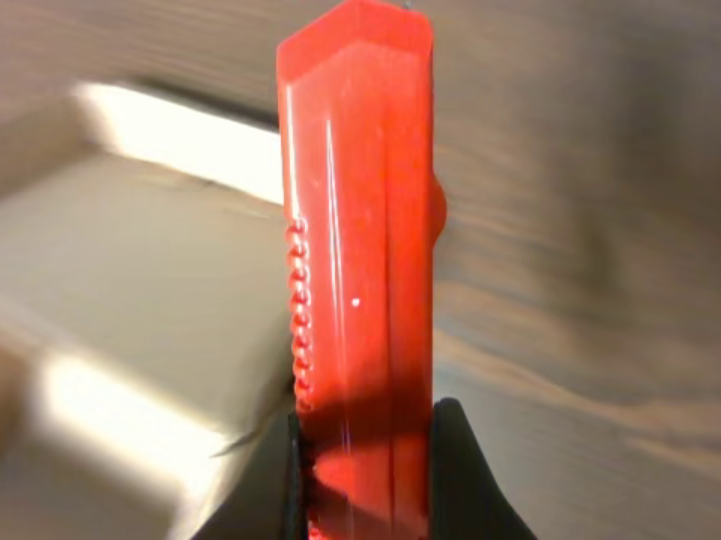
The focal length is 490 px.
By my estimate, point (214, 329) is 20.4 cm from the camera.
As the crow flies, point (696, 84) to point (167, 447) is 34.7 cm.
From the camera, point (167, 447) is more distant than point (194, 291) by 7.1 cm.
The segment joining point (544, 141) and point (74, 114) has a length of 29.3 cm.
The estimated distance from point (214, 329) to point (194, 291) is 2.6 cm.
